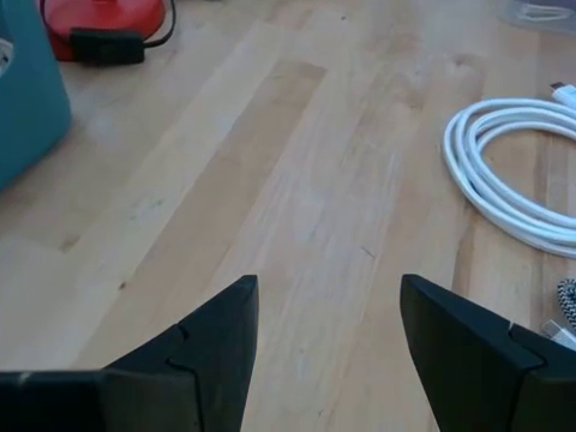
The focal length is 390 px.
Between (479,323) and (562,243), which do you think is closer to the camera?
(479,323)

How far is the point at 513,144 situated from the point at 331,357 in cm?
22.9

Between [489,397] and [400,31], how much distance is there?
1.365 ft

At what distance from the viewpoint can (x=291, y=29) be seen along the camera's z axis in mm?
403

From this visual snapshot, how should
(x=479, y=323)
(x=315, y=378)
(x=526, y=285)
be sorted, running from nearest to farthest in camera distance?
(x=479, y=323) → (x=315, y=378) → (x=526, y=285)

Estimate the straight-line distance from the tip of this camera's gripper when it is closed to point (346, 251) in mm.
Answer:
153

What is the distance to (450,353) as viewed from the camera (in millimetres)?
78

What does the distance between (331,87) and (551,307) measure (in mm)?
242

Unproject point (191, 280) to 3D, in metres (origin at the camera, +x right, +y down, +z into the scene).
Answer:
(-0.061, 0.041, 0.247)

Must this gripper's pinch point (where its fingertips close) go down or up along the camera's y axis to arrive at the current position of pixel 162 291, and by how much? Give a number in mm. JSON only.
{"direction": "down", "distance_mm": 27}

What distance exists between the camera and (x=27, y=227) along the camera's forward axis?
265 millimetres

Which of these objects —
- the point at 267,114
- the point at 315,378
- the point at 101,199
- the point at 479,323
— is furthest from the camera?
the point at 267,114

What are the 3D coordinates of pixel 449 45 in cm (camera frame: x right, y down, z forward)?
(16.4, -17.4, 39.4)

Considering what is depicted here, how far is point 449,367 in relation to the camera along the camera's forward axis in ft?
0.260

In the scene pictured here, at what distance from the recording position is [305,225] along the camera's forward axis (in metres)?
0.270

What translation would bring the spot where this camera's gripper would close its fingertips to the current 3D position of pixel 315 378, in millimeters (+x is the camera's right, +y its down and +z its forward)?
(4, 72, 110)

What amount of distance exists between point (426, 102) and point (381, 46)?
0.296 feet

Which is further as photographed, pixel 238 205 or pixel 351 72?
pixel 351 72

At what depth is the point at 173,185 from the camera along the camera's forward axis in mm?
286

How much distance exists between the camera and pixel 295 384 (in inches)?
8.56

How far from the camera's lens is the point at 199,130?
1.038ft

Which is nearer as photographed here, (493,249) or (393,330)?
(393,330)

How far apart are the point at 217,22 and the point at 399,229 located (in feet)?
0.972

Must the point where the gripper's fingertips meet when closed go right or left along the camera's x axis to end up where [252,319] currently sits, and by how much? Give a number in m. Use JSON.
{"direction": "left", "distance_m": 0.020}

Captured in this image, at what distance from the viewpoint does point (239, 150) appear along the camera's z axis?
30.5cm

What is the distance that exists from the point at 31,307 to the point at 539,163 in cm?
37.4

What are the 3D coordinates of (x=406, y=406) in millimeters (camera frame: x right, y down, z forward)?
(66, 106, 213)
